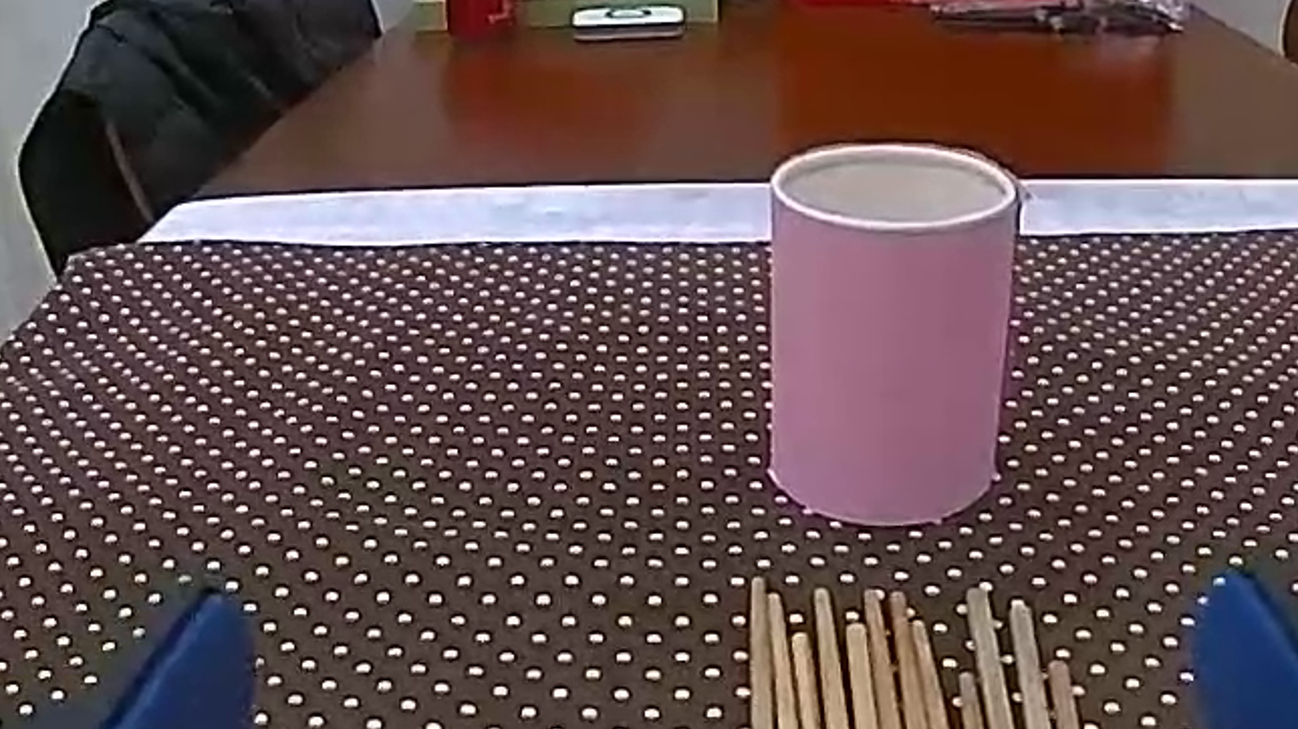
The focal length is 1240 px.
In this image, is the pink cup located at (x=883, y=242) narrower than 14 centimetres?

yep

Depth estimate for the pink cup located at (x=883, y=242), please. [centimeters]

approx. 36.7 centimetres

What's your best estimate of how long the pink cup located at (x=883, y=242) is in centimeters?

approx. 13.1 centimetres

